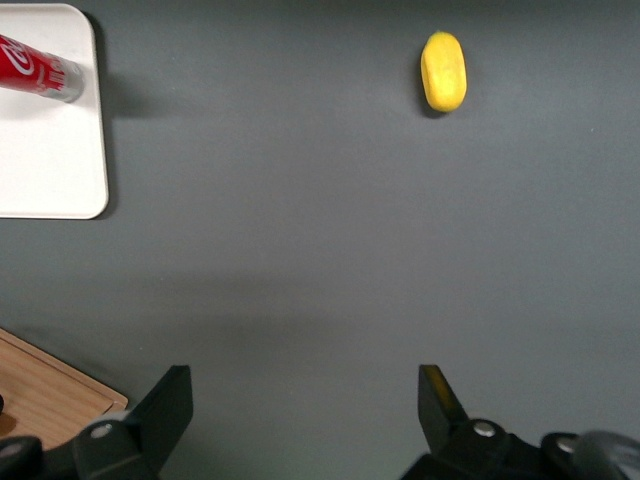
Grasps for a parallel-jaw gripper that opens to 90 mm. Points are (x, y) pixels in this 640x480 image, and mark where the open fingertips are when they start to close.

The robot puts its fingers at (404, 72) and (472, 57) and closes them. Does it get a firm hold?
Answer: Yes

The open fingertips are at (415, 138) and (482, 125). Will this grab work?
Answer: No

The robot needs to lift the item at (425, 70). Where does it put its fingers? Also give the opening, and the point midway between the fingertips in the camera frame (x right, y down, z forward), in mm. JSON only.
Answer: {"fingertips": [[412, 81], [468, 69]], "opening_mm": 66, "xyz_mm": [135, -193, 448]}

